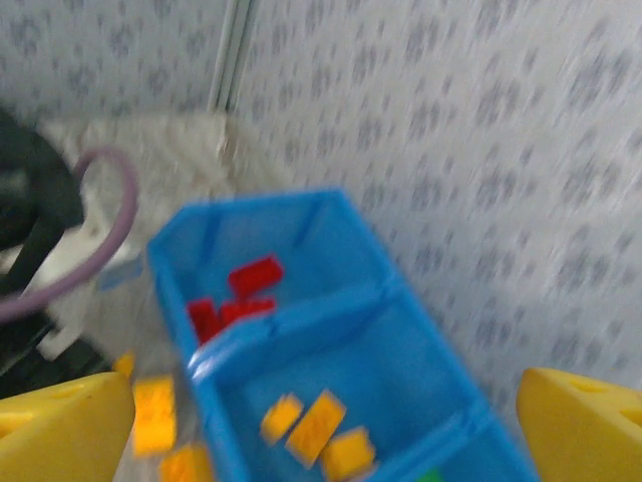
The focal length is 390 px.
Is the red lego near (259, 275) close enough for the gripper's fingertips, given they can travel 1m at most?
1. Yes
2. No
1
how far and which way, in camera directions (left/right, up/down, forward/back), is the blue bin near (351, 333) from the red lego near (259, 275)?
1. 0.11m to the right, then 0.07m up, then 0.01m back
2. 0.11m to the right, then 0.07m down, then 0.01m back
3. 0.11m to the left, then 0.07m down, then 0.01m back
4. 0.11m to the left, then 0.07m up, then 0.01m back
2
